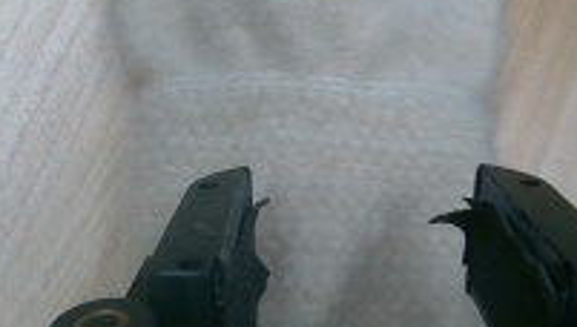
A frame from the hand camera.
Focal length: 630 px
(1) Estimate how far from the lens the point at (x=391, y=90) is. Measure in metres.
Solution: 0.138 m
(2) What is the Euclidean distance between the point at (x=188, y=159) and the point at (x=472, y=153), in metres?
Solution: 0.058 m
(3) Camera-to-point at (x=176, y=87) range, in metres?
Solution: 0.138 m
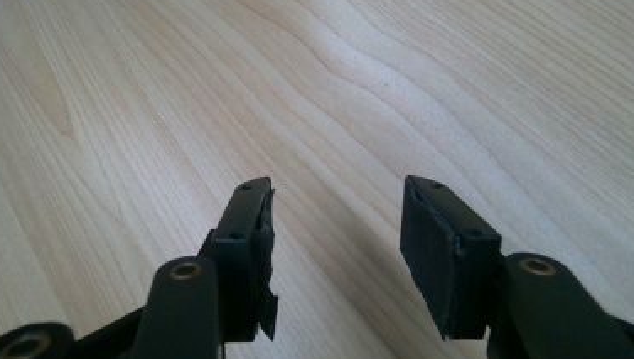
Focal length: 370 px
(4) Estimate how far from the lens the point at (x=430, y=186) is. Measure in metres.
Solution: 0.091 m
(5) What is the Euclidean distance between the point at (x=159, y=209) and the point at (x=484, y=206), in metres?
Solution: 0.125 m
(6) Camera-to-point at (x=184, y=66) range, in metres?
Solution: 0.165 m
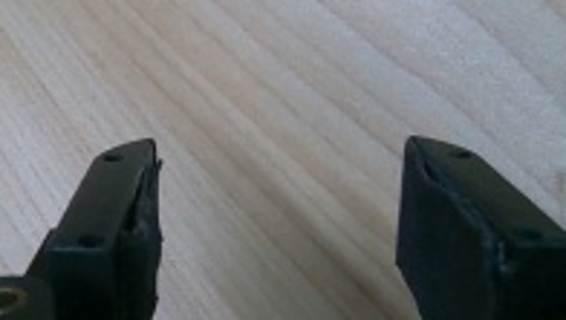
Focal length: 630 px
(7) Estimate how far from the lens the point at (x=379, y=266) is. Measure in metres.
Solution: 0.122 m
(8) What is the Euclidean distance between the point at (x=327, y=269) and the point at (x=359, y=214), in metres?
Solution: 0.012 m
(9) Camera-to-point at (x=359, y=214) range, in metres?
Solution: 0.125 m
